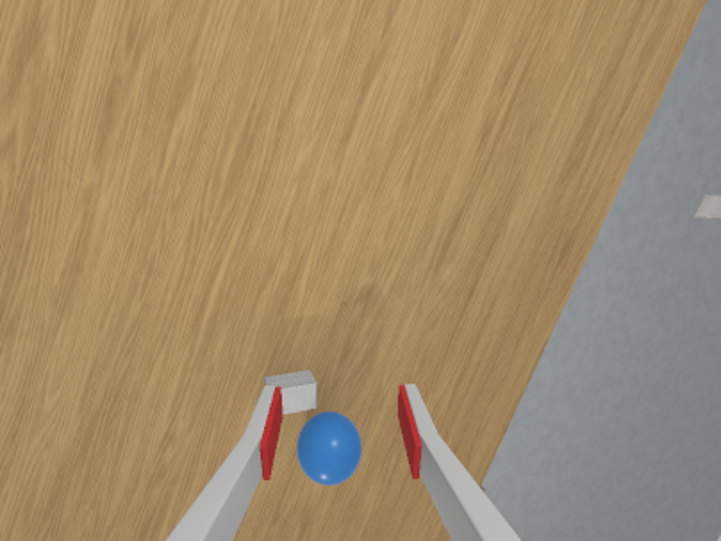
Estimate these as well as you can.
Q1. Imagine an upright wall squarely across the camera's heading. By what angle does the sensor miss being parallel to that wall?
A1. Approx. 63°

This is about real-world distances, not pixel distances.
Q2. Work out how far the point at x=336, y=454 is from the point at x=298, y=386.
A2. Approx. 2.8 inches

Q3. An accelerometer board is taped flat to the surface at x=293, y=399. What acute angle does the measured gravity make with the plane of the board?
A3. Approx. 90°

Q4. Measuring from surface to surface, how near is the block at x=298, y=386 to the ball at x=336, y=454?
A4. Approx. 0.5 inches

